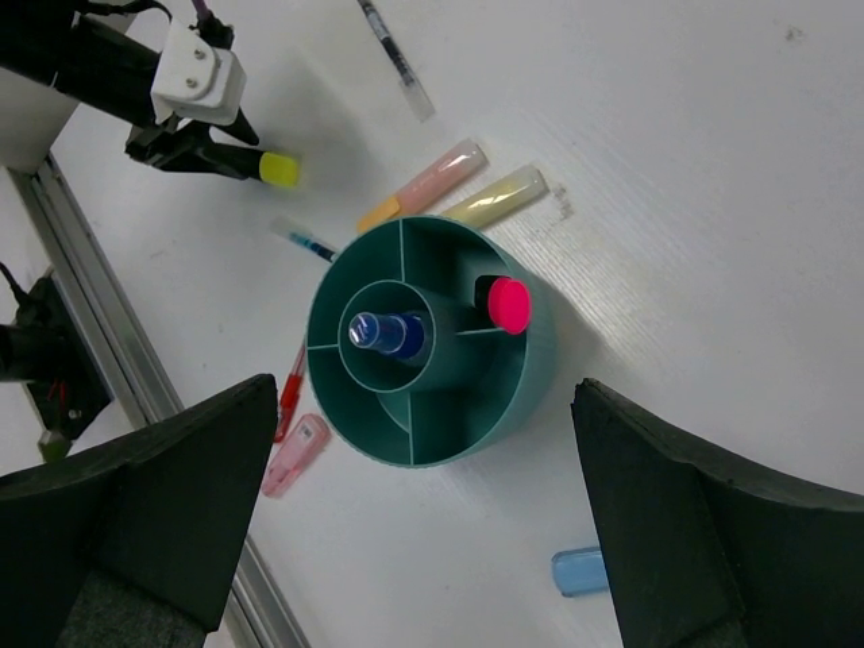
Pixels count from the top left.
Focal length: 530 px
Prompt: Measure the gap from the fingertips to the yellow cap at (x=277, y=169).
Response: It's 38.6 cm.

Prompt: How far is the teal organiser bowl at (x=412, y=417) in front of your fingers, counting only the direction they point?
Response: Approximately 7.2 cm.

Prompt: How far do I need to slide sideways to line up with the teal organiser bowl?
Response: Should be 1.3 cm to the left.

